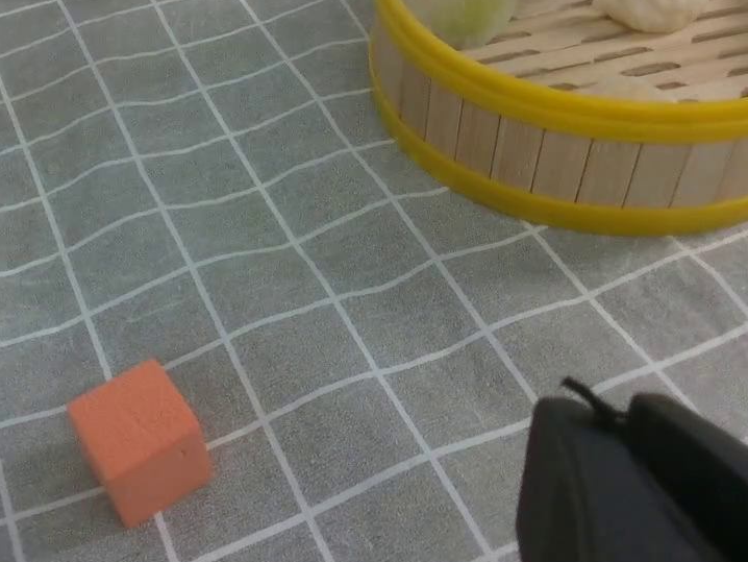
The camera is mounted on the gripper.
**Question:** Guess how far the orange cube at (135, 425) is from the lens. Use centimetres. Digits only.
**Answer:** 31.5

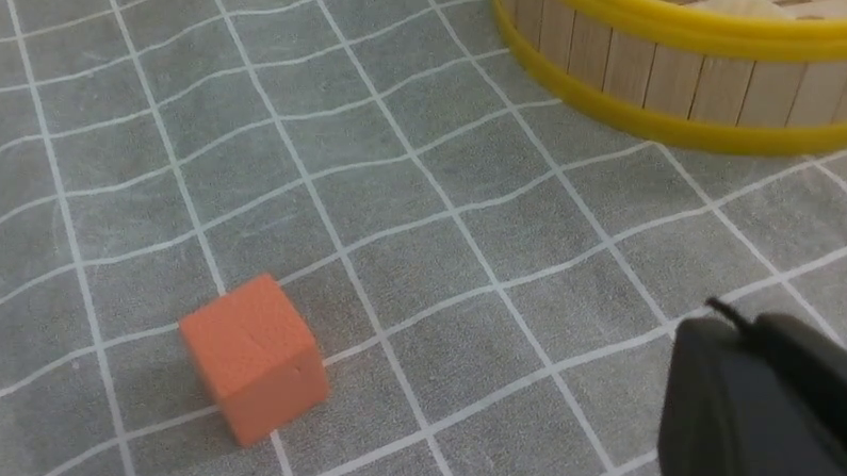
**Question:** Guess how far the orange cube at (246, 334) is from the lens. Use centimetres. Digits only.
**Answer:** 31.7

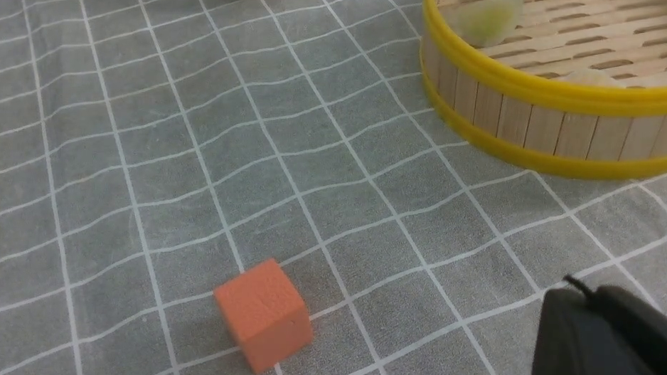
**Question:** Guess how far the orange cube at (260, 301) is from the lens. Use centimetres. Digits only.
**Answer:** 31.7

